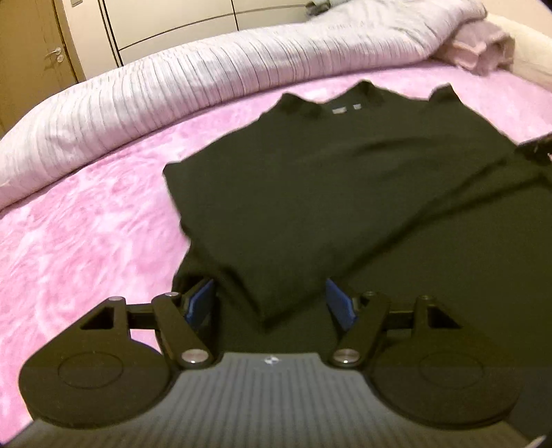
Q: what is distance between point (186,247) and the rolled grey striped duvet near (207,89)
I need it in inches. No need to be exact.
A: 13
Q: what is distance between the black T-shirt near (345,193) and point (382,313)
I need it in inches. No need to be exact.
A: 5
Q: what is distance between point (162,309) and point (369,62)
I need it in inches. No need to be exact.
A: 25
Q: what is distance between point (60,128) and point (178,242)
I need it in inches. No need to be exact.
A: 15
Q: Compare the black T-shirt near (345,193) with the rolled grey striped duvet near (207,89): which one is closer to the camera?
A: black T-shirt
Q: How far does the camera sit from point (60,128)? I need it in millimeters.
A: 335
